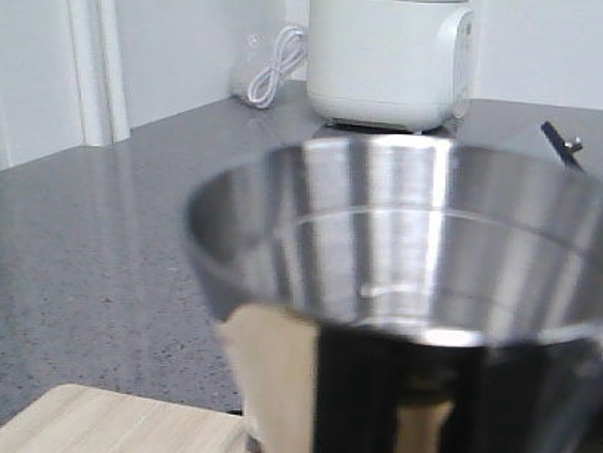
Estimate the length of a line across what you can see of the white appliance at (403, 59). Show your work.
Real size: about 21.4 cm
Opposite edges: (308, 59), (469, 59)
Size in pixels = 469 - 308 = 161 px
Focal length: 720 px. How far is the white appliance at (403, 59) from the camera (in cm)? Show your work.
Depth = focal length * real size / size in pixels = 720 * 21.4 / 161 = 95.7 cm
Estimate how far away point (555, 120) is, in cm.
112.9
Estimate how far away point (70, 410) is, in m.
0.32
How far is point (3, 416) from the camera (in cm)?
35.0
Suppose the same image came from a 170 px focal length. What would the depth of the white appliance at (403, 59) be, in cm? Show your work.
Depth = focal length * real size / size in pixels = 170 * 21.4 / 161 = 22.6 cm
